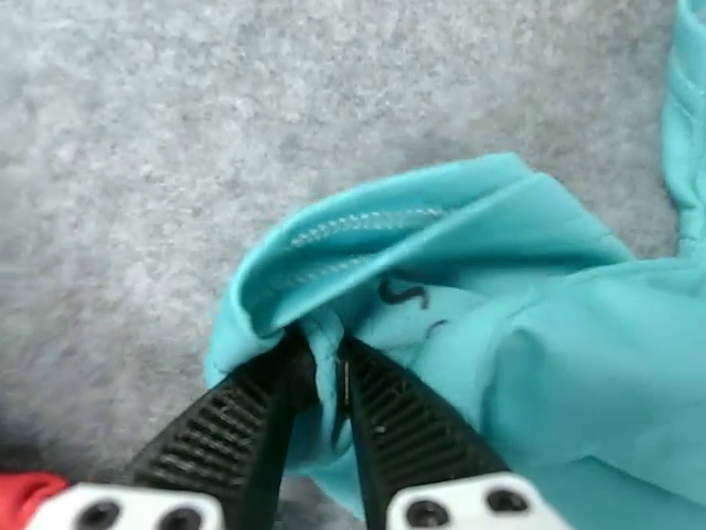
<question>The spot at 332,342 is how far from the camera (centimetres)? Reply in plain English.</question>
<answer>Close to 12.0 cm.</answer>
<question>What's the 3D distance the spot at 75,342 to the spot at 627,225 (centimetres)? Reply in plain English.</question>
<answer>My estimate is 14.1 cm.</answer>
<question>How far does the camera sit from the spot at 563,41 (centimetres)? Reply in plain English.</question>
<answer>Around 12.3 cm.</answer>
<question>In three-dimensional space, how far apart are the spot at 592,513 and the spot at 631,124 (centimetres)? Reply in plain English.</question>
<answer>Estimated: 9.4 cm.</answer>
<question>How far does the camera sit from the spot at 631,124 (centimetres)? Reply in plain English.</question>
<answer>Somewhere near 12.3 cm.</answer>
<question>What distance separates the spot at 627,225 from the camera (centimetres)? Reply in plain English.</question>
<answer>The depth is 12.4 cm.</answer>
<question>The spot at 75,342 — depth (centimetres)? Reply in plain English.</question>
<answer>Roughly 12.8 cm.</answer>
